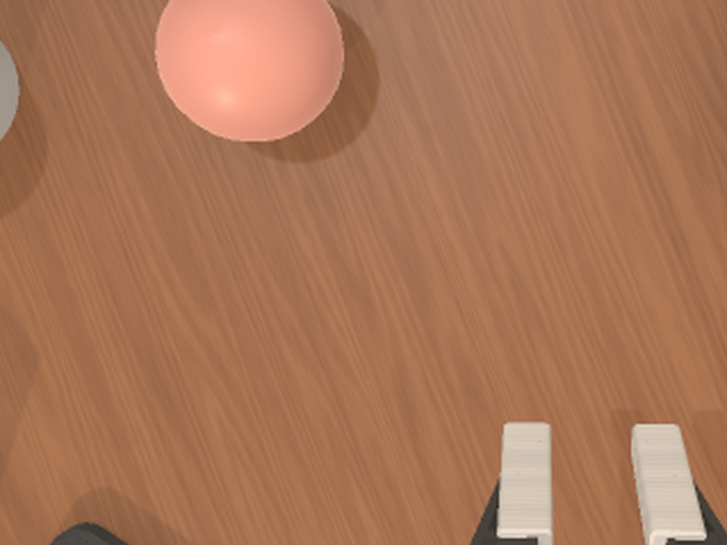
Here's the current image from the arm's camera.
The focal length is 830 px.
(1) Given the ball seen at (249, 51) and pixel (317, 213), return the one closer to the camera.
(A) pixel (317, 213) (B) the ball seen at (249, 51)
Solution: (B)
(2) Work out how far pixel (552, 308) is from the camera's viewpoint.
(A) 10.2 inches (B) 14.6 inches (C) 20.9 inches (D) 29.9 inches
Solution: (A)
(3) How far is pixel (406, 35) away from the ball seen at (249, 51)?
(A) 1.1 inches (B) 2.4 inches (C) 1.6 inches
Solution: (B)
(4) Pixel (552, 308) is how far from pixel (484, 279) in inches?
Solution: 0.9 inches.
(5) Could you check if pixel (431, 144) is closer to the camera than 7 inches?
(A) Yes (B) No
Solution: (B)
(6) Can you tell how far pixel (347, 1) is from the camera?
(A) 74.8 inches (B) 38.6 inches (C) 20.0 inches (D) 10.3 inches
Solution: (D)
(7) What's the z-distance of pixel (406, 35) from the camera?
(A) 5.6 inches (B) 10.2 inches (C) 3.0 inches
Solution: (B)
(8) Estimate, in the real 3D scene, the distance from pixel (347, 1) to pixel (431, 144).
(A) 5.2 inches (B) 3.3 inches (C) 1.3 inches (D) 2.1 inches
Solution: (D)
